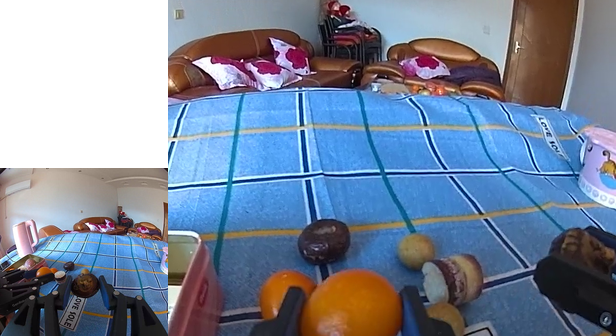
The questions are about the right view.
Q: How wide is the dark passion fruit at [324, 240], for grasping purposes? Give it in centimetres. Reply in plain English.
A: Side to side, the width of the dark passion fruit at [324, 240] is about 3.7 centimetres.
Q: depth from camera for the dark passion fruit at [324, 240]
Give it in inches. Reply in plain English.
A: The depth of the dark passion fruit at [324, 240] is 8.4 inches.
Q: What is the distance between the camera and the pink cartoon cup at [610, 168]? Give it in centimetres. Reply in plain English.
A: The pink cartoon cup at [610, 168] lies at roughly 29.9 centimetres from the camera.
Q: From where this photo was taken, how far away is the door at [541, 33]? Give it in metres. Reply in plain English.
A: The distance from the camera to the door at [541, 33] is 3.039 metres.
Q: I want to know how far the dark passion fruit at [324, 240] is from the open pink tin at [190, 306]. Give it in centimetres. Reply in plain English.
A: distance from the dark passion fruit at [324, 240] to the open pink tin at [190, 306] is roughly 10.2 centimetres
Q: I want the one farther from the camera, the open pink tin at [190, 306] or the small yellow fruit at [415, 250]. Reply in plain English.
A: Of the open pink tin at [190, 306] and the small yellow fruit at [415, 250], the one farther from the camera is the small yellow fruit.
